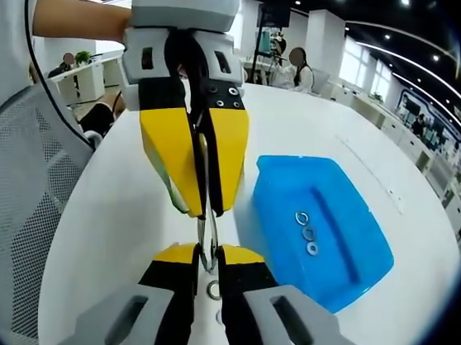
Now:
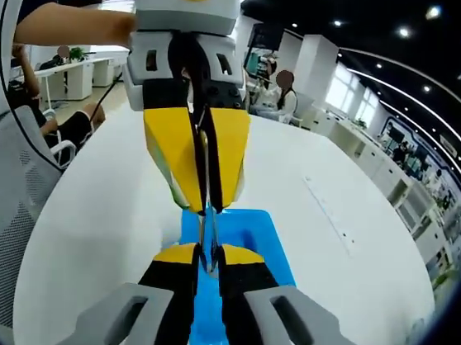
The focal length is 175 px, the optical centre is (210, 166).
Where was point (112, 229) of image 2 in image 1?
[167, 197]
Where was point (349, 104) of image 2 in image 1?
[362, 78]
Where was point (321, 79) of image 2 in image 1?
[333, 54]
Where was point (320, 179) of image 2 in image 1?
[356, 142]
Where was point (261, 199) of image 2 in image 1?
hidden
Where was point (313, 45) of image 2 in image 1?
[320, 21]
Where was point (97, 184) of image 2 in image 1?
[139, 154]
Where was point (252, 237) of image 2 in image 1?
[319, 190]
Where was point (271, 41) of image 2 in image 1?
[280, 19]
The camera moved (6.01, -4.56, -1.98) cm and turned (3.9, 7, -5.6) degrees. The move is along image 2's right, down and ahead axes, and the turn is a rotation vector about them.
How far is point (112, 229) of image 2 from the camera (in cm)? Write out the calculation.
In image 1: (167, 197)
Lens distortion: too large to triangulate
Depth by eye ≈ 20.9 cm
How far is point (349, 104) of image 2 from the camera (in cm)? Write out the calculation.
In image 1: (362, 78)
Lens distortion: too large to triangulate
Depth by eye ≈ 394.4 cm
